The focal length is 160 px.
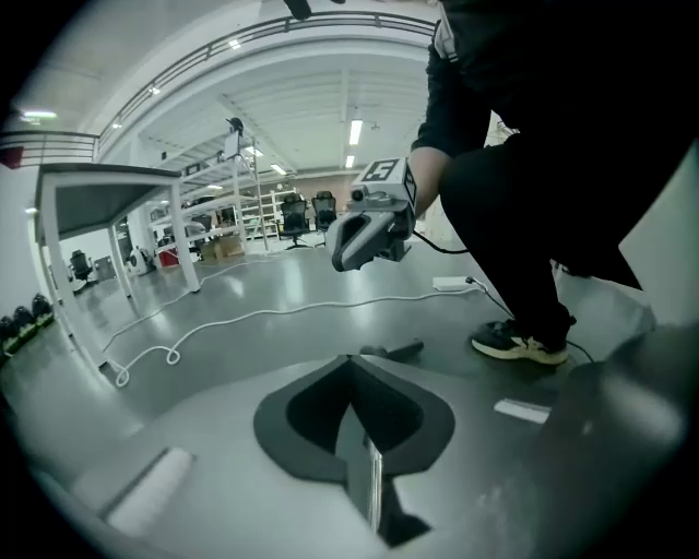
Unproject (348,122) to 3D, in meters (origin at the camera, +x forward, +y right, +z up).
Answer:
(2.801, 0.015, 3.311)

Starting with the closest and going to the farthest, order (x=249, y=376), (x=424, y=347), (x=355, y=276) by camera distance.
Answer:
1. (x=249, y=376)
2. (x=424, y=347)
3. (x=355, y=276)

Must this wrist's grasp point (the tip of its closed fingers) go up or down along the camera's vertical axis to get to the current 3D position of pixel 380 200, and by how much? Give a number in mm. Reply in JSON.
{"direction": "up", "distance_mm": 156}

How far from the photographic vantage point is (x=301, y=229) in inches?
118.57

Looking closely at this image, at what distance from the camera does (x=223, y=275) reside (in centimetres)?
117.0

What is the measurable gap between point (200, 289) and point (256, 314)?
70.2cm

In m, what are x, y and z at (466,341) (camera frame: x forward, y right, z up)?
(0.420, 0.364, -0.203)

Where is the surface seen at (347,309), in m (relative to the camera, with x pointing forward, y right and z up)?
(0.645, -0.002, -0.137)

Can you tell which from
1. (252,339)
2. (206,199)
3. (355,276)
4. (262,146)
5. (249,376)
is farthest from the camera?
(262,146)

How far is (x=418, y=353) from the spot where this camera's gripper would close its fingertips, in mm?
389

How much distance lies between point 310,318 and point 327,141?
15.893 ft

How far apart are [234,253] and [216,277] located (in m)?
1.05

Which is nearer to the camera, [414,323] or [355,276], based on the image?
[414,323]

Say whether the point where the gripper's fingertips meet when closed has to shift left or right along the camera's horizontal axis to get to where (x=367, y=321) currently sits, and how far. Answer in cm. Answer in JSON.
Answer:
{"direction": "right", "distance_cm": 6.0}

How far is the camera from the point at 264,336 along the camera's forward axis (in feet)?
1.65

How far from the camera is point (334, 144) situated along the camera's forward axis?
3.88m

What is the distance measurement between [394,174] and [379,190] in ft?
0.10

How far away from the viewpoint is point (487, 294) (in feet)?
2.11

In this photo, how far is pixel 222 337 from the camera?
48.6 centimetres

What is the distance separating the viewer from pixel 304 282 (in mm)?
928

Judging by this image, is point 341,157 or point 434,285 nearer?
point 434,285

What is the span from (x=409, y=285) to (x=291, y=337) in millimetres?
599

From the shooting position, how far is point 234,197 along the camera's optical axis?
1667mm

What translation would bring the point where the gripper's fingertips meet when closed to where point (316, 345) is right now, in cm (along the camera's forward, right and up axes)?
(35.7, -10.5, -15.9)

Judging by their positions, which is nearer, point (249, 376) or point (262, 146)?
point (249, 376)

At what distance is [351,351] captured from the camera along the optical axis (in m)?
0.44

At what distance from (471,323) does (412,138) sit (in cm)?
508.2
